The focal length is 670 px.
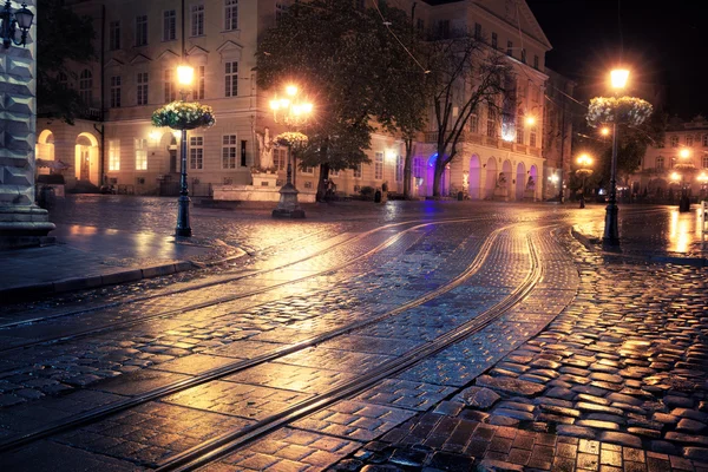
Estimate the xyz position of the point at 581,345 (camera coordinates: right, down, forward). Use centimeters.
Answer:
(218, 105, 641)

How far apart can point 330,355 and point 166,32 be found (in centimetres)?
4606

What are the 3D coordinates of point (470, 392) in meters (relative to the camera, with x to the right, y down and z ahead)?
(0.85, 1.14, 4.86)

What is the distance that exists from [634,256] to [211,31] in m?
36.3

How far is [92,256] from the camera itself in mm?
12344

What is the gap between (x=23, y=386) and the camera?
5004 millimetres

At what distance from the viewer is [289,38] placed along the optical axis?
123 ft

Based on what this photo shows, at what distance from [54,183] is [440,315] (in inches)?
1421

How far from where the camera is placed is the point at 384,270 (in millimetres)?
12164

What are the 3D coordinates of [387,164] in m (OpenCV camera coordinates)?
(2.83, -6.01, 56.09)

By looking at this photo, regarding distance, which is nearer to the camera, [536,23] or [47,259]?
[47,259]

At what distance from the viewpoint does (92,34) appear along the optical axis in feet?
156

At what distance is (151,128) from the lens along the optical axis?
156 feet

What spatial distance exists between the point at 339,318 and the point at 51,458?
4384mm

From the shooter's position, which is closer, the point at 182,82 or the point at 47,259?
the point at 47,259

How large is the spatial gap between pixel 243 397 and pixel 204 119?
1337 centimetres

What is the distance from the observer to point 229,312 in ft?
26.6

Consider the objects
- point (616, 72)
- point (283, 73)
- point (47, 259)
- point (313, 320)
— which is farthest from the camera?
point (283, 73)

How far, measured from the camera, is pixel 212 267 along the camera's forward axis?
41.4 ft

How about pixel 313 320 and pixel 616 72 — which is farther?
pixel 616 72

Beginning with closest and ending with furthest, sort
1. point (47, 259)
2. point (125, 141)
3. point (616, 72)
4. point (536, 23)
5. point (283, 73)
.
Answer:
point (47, 259) < point (616, 72) < point (283, 73) < point (125, 141) < point (536, 23)

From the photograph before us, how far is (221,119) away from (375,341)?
40246 millimetres

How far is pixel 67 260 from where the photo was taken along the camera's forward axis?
11.8m
